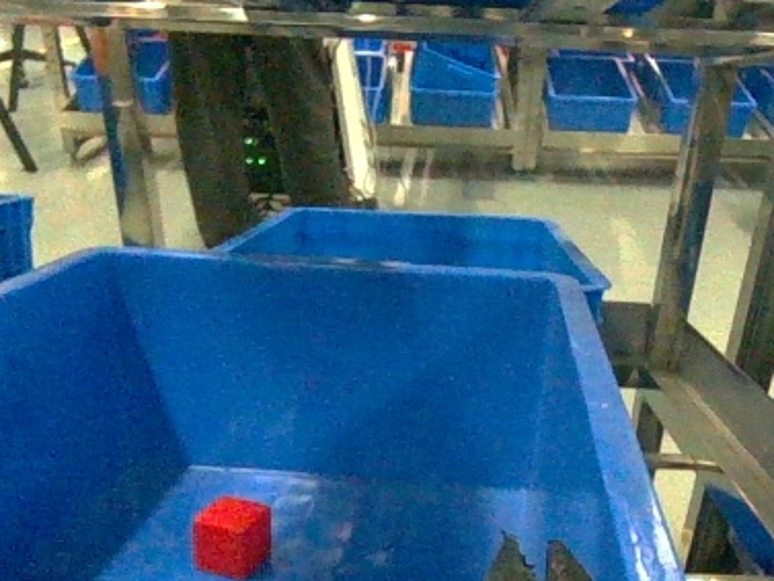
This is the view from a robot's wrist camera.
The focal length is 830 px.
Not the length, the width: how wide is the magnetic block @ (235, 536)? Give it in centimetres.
4.8
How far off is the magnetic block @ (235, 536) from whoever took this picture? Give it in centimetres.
50.2
